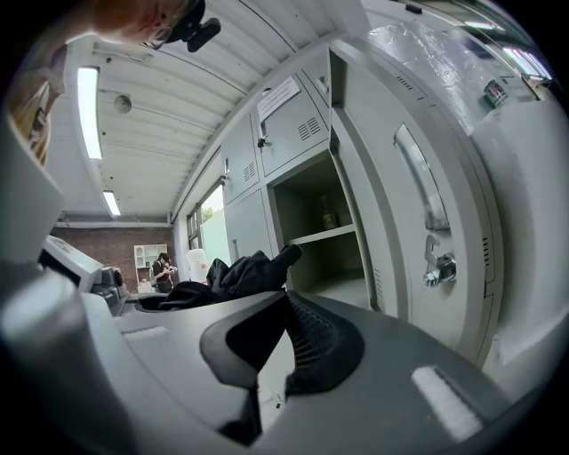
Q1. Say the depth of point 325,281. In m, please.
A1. 0.56 metres.

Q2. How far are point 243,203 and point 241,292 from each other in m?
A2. 0.45 metres.

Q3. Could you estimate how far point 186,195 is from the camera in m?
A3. 2.62 metres.

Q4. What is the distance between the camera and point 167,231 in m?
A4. 3.53 metres.

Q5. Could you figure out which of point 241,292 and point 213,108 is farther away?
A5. Point 213,108.

